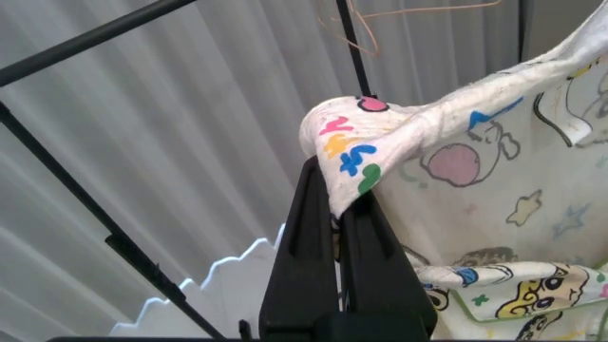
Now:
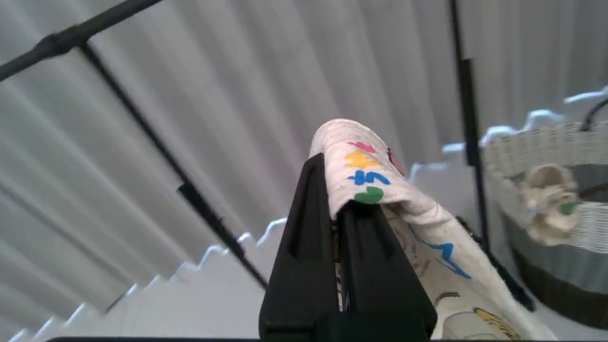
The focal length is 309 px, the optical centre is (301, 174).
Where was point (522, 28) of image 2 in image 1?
[419, 65]
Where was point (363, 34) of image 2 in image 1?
[286, 74]
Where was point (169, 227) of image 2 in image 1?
[98, 284]
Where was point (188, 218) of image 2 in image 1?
[120, 270]
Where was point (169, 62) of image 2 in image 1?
[90, 107]
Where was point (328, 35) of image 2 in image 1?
[253, 76]
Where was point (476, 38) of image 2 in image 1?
[384, 74]
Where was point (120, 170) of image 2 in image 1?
[33, 227]
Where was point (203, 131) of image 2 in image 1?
[132, 176]
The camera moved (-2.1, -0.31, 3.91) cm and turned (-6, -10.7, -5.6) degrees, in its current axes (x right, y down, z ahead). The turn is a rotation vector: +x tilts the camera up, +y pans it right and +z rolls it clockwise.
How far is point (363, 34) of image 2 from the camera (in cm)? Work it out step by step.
In image 1: (286, 74)
Lens distortion: small
With the camera's turn undone = (286, 74) rotated by (6, 10.7, 5.6) degrees = (357, 37)
Shift in x = 357 - 363 = -6 px, too small to triangulate
Estimated depth ≈ 122.4 cm
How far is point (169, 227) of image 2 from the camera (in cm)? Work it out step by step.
In image 1: (98, 284)
Lens distortion: small
With the camera's turn undone = (98, 284) rotated by (6, 10.7, 5.6) degrees = (169, 225)
Shift in y = 225 - 227 = -2 px, too small to triangulate
Estimated depth ≈ 158.2 cm
